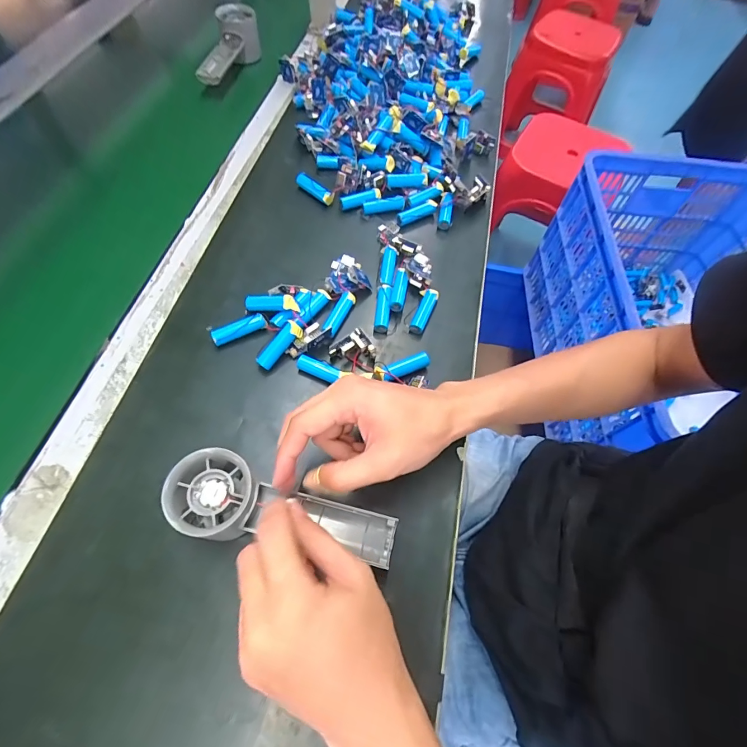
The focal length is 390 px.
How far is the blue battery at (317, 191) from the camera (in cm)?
47.3
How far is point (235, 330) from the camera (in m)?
0.366
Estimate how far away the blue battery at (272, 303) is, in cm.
37.8
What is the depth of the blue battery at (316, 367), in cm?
36.1
